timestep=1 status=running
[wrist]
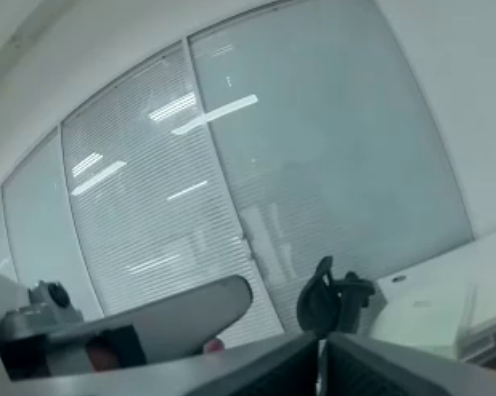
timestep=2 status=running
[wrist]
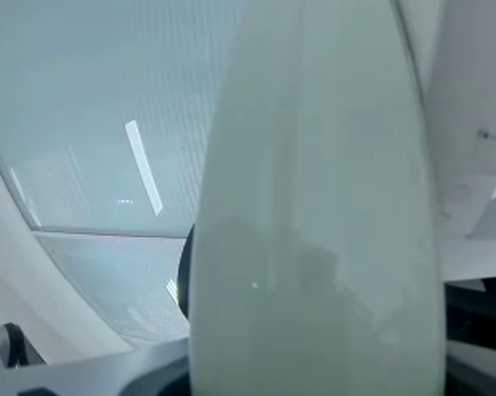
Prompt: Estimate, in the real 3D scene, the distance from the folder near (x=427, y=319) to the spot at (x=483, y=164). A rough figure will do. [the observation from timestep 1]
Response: 998 mm

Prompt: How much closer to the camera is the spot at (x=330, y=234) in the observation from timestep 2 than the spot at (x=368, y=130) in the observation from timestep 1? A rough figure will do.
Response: 987 mm

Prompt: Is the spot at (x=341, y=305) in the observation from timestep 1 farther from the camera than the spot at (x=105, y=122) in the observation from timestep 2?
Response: No

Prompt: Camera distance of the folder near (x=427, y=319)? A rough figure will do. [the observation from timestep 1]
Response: 426 mm

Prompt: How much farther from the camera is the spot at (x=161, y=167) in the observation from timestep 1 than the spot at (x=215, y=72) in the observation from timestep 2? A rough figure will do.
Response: 666 mm

